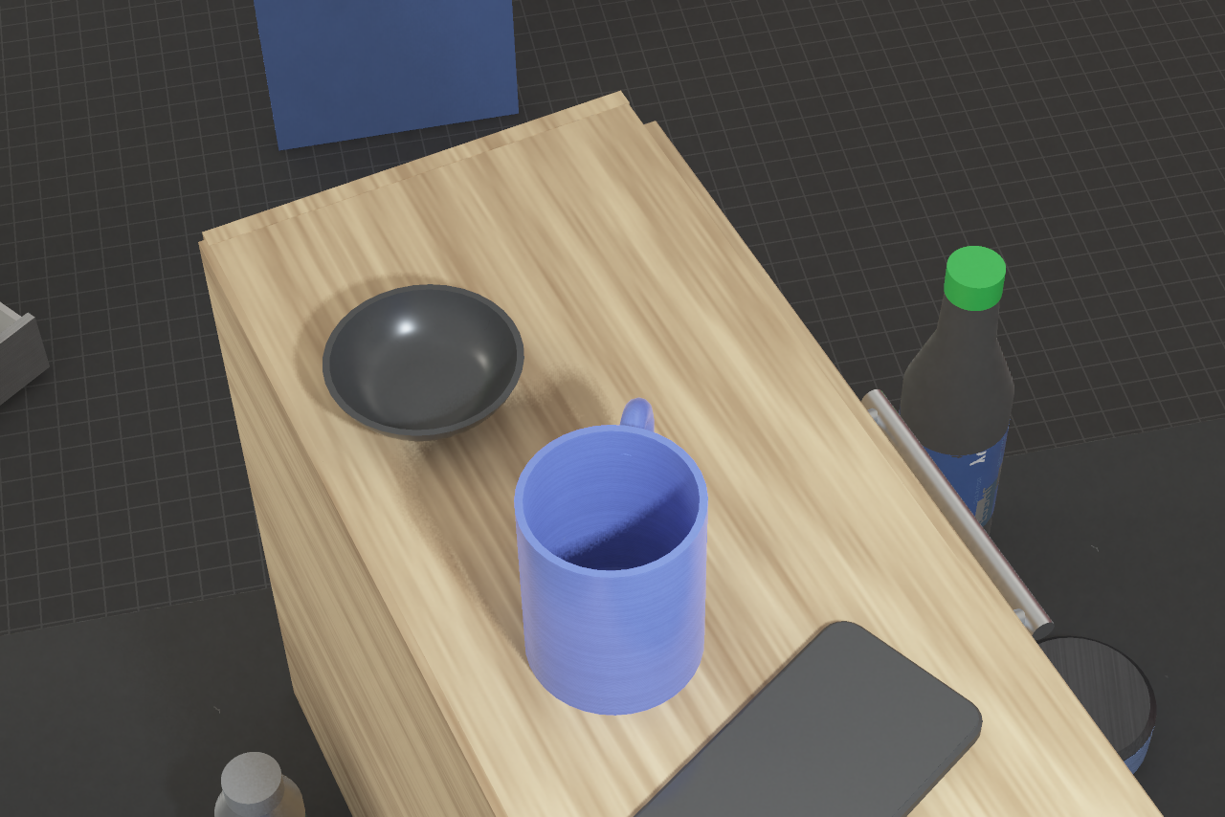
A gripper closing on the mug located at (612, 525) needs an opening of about three inches.
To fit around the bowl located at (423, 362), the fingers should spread three inches.
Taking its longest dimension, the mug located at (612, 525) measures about four inches.
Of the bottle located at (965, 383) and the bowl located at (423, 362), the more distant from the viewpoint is the bottle.
